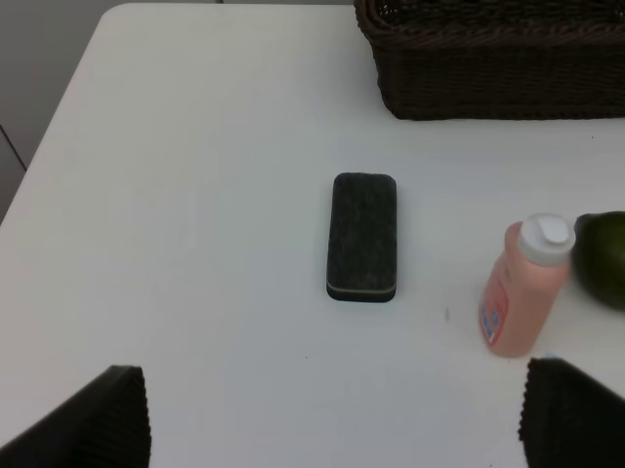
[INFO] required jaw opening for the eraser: 4.3 cm
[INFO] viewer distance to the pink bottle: 29.2 cm
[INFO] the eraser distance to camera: 37.8 cm
